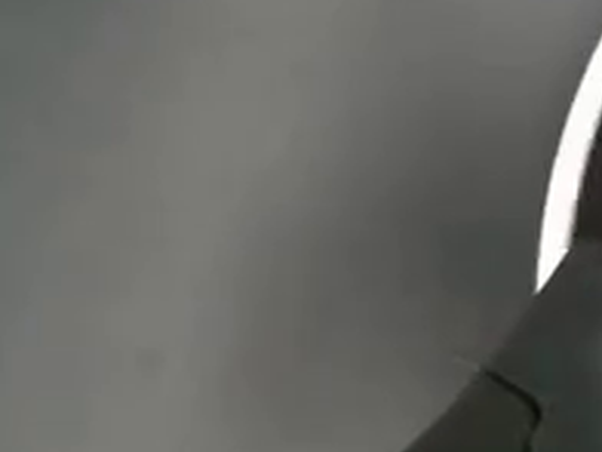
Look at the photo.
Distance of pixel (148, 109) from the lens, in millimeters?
204 mm.

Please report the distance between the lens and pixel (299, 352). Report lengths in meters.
0.202 m.

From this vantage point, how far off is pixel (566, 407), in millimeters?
67 mm.

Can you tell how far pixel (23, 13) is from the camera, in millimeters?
207 mm.

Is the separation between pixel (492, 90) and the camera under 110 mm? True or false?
False.

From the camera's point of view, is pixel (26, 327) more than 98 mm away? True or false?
True.

